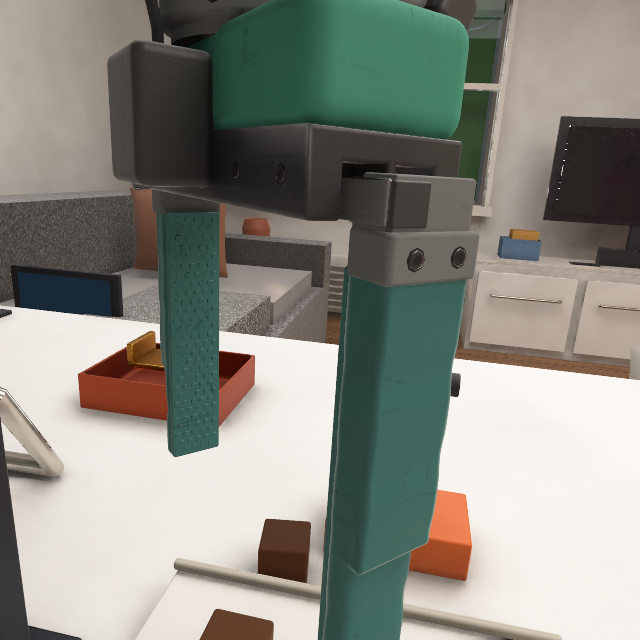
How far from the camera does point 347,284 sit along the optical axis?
4.65 inches

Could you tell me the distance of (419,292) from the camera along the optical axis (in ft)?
0.366

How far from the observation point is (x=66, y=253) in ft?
7.134

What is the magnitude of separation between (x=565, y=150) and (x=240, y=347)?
2.832 metres

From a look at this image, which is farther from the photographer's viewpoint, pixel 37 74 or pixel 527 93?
pixel 527 93

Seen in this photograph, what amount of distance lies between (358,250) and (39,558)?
357mm

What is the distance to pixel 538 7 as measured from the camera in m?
3.102

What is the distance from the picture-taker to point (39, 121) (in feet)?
8.564

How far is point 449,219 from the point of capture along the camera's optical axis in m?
0.112

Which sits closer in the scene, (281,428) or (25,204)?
(281,428)

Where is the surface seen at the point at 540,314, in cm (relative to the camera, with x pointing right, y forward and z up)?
(130.4, 302.9, 3.3)

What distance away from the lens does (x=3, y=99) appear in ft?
7.803

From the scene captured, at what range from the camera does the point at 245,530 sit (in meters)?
0.386

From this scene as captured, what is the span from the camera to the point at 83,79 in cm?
290.0

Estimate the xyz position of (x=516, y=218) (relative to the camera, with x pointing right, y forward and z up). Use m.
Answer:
(1.320, 3.442, 0.682)

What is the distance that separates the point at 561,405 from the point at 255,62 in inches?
24.66

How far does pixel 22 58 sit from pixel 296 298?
1746mm

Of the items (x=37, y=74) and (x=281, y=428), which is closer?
(x=281, y=428)

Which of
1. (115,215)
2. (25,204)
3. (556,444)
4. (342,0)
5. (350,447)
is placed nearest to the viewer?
(342,0)

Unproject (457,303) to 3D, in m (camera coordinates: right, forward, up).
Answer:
(0.032, 0.120, 0.004)

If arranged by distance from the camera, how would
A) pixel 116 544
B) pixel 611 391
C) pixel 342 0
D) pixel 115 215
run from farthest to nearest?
pixel 115 215 → pixel 611 391 → pixel 116 544 → pixel 342 0

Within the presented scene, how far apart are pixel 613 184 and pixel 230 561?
10.587ft

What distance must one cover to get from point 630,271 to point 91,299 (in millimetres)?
2790
